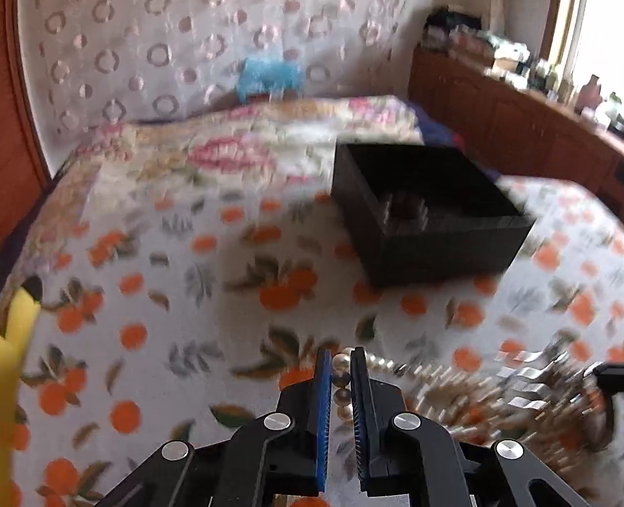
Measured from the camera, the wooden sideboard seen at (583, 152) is 967mm away.
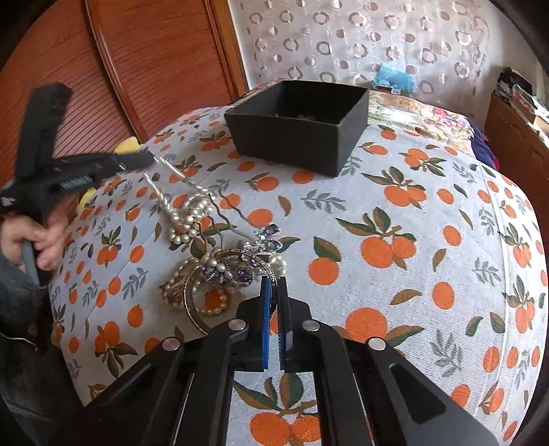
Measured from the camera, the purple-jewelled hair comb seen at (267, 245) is 153mm away.
